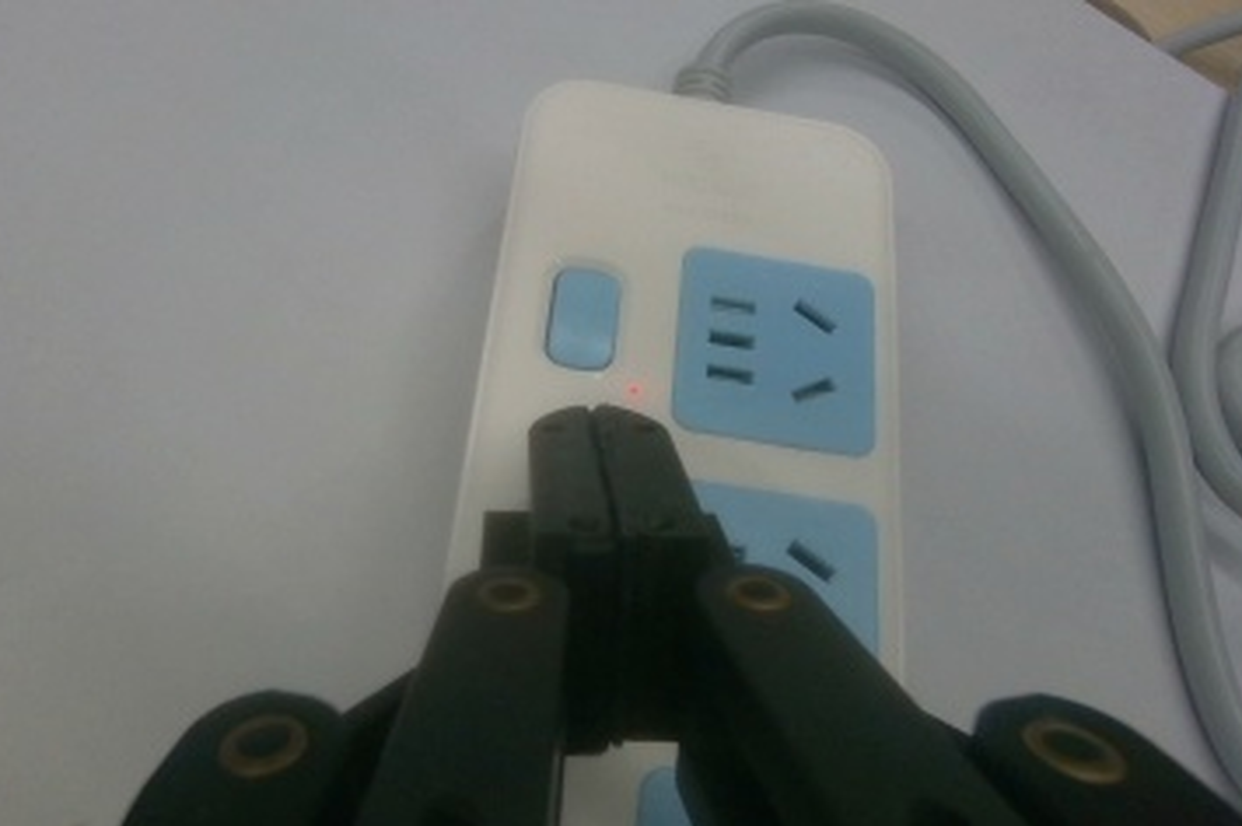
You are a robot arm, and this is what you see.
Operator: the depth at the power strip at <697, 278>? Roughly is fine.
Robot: Roughly 13 cm.
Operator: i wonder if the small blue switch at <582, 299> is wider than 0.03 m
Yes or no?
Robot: No
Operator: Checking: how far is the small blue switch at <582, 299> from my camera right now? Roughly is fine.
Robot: About 13 cm from the camera.
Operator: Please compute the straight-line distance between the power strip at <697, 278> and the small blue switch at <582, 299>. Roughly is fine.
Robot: My estimate is 2 cm.
